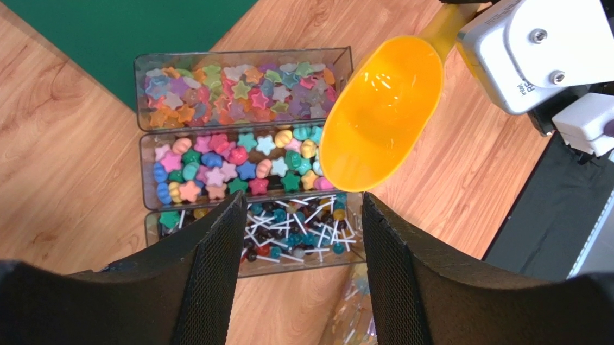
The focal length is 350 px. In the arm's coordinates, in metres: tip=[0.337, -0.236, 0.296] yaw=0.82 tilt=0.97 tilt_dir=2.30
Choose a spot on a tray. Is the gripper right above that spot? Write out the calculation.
Tray: pixel (139, 92)
Spot straight below the gripper: (274, 188)
Error right in the image ~ -0.149 m
Error up in the image ~ 0.103 m
Image right, in the arm's axes = (cos(yaw), sin(yaw)) = (cos(0.82), sin(0.82)) = (0.682, 0.731)
Image up, in the arm's axes = (-sin(yaw), cos(yaw)) = (-0.731, 0.682)
Move = error right * image right + error up * image up = -0.149 * (0.682, 0.731) + 0.103 * (-0.731, 0.682) = (-0.177, -0.039) m
Target = tip + move = (0.337, -0.236) + (-0.177, -0.039) = (0.160, -0.275) m
Length of the move = sqrt((-0.177)**2 + (-0.039)**2) = 0.181 m
Lined up (within 0.02 m)? 0.181 >= 0.02, so no
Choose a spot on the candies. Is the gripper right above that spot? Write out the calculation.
Candies: pixel (234, 91)
Spot straight below the gripper: (274, 188)
Error right in the image ~ -0.048 m
Error up in the image ~ 0.112 m
Image right, in the arm's axes = (cos(yaw), sin(yaw)) = (cos(0.82), sin(0.82)) = (0.682, 0.731)
Image up, in the arm's axes = (-sin(yaw), cos(yaw)) = (-0.731, 0.682)
Move = error right * image right + error up * image up = -0.048 * (0.682, 0.731) + 0.112 * (-0.731, 0.682) = (-0.115, 0.041) m
Target = tip + move = (0.337, -0.236) + (-0.115, 0.041) = (0.222, -0.195) m
Length of the move = sqrt((-0.115)**2 + 0.041**2) = 0.122 m
Lined up (within 0.02 m)? 0.122 >= 0.02, so no
